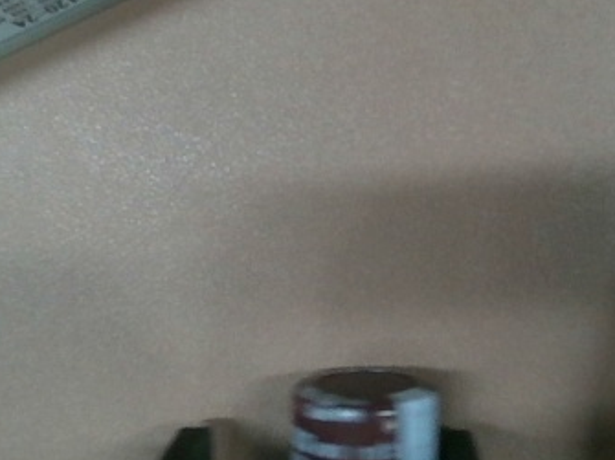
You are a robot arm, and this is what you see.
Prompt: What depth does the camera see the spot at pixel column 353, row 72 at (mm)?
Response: 155

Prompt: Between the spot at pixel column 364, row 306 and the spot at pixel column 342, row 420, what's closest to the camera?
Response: spot at pixel column 342, row 420

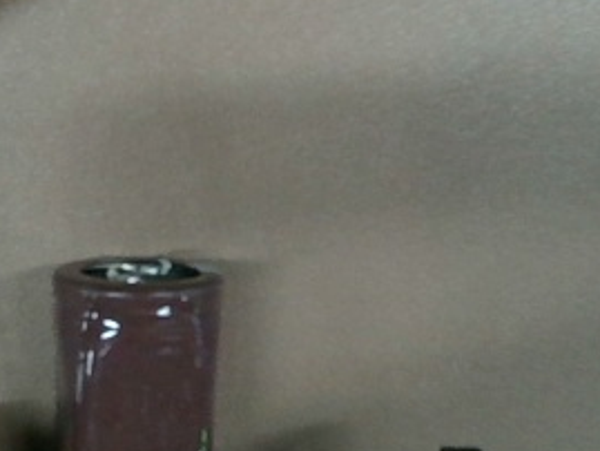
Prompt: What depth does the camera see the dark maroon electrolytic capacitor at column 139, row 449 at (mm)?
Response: 144

